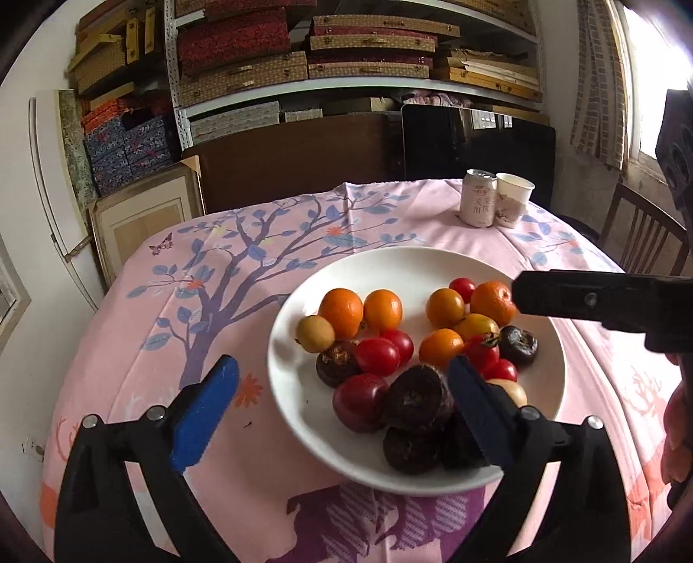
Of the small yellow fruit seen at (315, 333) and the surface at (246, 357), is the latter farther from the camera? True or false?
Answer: true
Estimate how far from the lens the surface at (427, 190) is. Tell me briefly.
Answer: Depth: 0.532 m.
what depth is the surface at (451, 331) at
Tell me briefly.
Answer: Estimated at 0.195 m.
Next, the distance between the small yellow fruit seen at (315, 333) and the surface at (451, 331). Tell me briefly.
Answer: About 0.105 m, straight-line.
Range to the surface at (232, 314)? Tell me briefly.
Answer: The surface at (232, 314) sits about 0.284 m away.
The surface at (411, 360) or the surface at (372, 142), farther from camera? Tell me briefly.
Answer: The surface at (372, 142), by depth.
